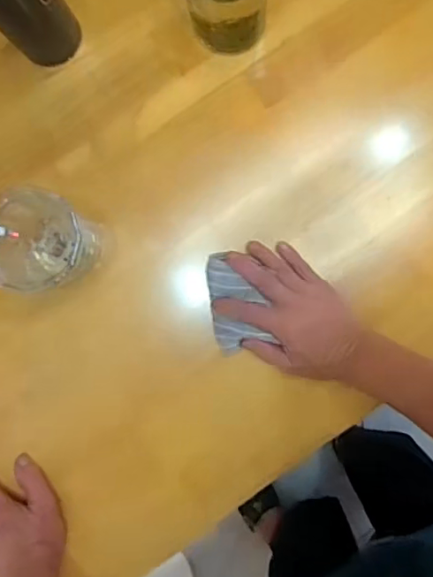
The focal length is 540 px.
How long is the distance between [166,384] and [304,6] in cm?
44.5

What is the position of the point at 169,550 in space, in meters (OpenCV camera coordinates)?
(-0.048, 0.273, 0.595)

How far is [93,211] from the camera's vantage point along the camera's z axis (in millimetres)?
598

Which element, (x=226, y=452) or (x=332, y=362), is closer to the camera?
(x=332, y=362)

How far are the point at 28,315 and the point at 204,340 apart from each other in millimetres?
188

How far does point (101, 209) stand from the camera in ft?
1.97

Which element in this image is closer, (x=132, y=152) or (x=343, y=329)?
(x=343, y=329)

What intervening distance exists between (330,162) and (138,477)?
402mm

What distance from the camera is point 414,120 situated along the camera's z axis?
22.44 inches

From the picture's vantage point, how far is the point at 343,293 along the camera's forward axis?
57.8 centimetres

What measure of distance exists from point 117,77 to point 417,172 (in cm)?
34.7

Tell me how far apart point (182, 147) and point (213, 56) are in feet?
0.34

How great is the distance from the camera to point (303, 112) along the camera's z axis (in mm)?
583

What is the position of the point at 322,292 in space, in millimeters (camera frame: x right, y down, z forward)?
(108, 4, 541)

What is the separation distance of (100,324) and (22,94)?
10.56 inches

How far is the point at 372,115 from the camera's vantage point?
0.58 metres

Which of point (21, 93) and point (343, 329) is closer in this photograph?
point (343, 329)

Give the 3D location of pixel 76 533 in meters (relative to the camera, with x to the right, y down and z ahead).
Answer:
(-0.143, 0.252, 0.594)

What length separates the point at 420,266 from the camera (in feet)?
1.87

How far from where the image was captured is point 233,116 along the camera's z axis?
58.4cm

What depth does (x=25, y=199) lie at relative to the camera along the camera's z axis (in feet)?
1.68
